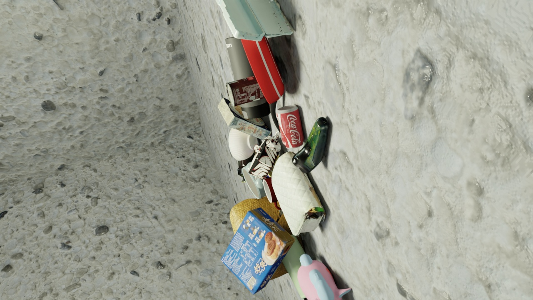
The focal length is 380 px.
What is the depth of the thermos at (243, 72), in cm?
112.6
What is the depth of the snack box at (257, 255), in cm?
116.1
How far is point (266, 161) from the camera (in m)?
1.22
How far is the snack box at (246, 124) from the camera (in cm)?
123.5
